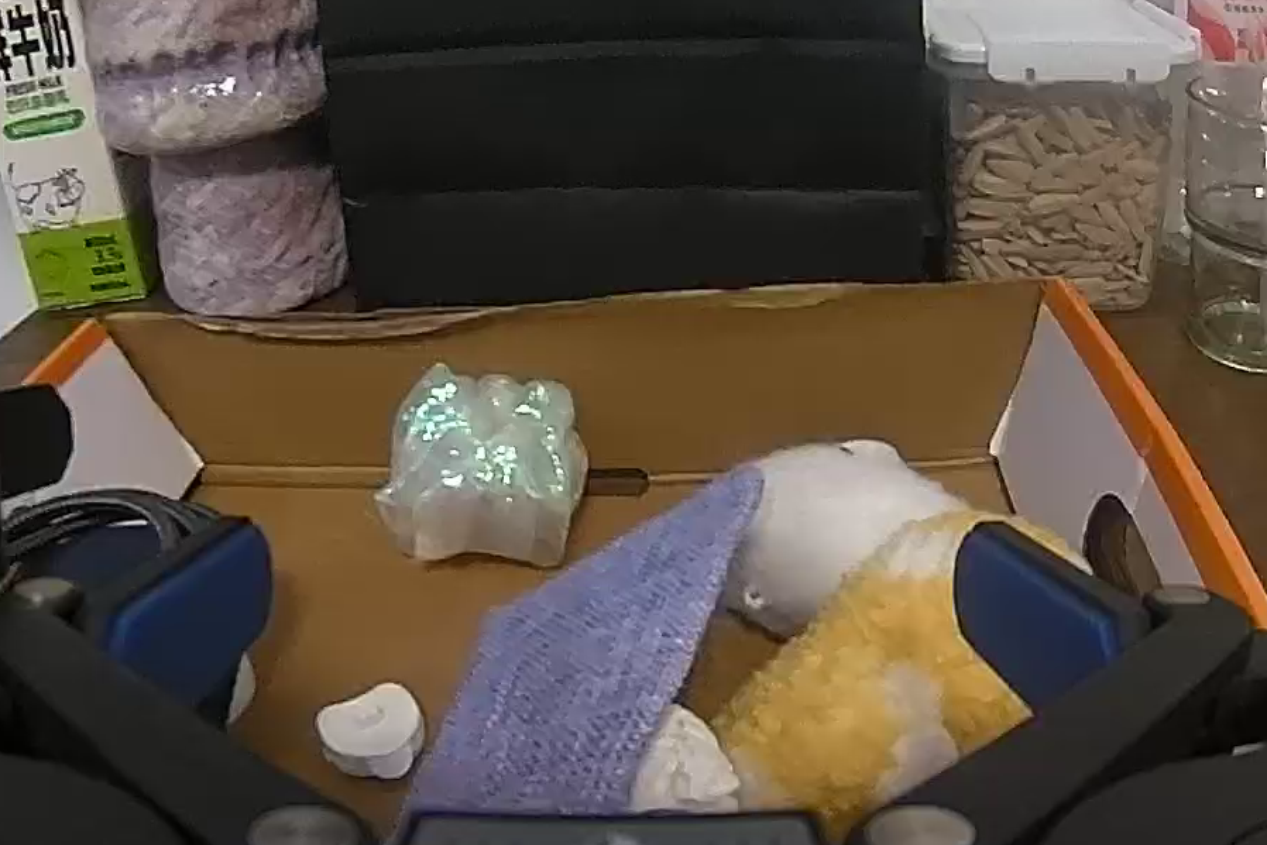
**Question:** Starting a slow upward pan at the bottom of the picture, which would a viewer see before the other: the plush toy seen at x=883, y=673 or the iridescent packet seen at x=488, y=461?
**Answer:** the plush toy

**Question:** If the image were flipped left-to-right, on which side of the plush toy seen at x=883, y=673 would the iridescent packet seen at x=488, y=461 be, left or right?
**Answer:** right

**Question:** In this photo, which edge of the plush toy seen at x=883, y=673 faces toward the iridescent packet seen at x=488, y=461: left or right?
**Answer:** left

**Question:** If objects were handed over in order from the top of the image to the bottom, which of the plush toy seen at x=883, y=673 or the iridescent packet seen at x=488, y=461 would be handed over last?
**Answer:** the plush toy

**Question:** If an ultrasonic sensor beside the lens pinged both, which echo would return first: the iridescent packet seen at x=488, y=461 or the plush toy seen at x=883, y=673?
**Answer:** the plush toy

